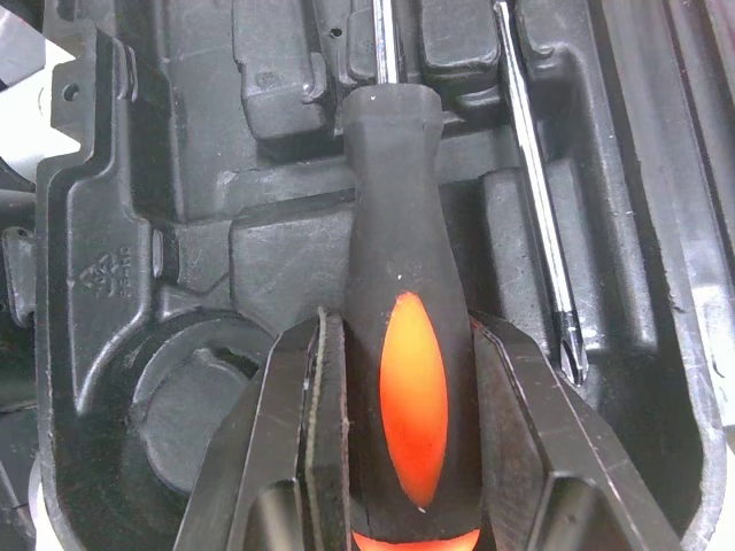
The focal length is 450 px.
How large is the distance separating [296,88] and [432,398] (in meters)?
0.084

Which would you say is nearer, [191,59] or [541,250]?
[541,250]

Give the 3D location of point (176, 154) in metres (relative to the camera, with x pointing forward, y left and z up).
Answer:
(0.137, 0.058, 0.037)

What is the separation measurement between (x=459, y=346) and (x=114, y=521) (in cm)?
9.2

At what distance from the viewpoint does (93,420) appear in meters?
0.112

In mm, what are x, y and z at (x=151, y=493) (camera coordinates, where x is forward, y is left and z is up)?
(111, 54, -54)

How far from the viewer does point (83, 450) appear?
109 millimetres

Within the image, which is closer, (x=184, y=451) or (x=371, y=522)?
(x=371, y=522)

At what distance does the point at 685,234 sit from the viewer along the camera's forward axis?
89mm

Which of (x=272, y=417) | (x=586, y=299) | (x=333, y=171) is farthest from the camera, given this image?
(x=333, y=171)

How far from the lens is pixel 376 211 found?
86mm

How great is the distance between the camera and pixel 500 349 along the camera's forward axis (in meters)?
0.078

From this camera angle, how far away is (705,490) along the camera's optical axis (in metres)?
0.077

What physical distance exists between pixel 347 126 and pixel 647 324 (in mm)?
72

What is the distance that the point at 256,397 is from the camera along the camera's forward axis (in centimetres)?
6.8

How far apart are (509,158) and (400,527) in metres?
0.088

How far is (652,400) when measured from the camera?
0.089m

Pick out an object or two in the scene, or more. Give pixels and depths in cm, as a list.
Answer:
- black-and-orange screwdriver [391, 207]: 8.5 cm
